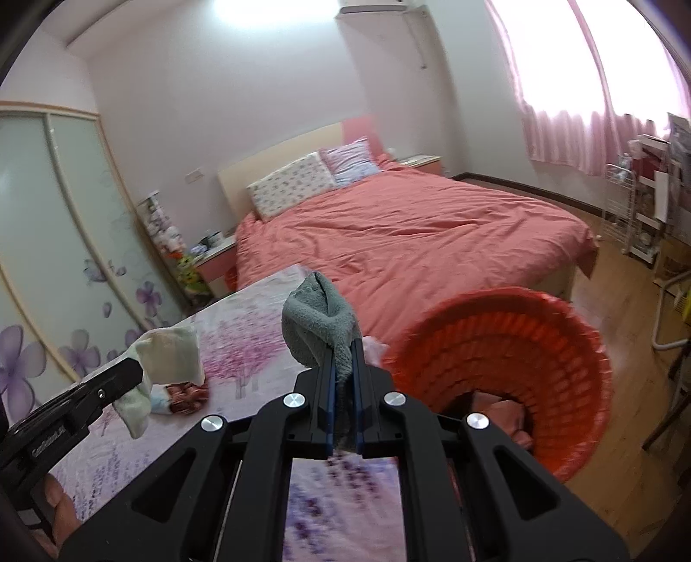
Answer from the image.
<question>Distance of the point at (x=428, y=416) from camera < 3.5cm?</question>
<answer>nope</answer>
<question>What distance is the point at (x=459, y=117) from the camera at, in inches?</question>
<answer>It's roughly 95.3in from the lens.</answer>
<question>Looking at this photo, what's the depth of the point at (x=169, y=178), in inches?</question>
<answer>The point at (x=169, y=178) sits about 73.3in away.</answer>
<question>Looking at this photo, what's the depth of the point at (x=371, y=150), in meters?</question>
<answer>Approximately 2.253m.</answer>
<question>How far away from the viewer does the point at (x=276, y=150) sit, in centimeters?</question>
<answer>Depth: 204.1cm.</answer>
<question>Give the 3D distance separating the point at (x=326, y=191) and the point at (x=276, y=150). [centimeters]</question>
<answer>About 59.2cm.</answer>
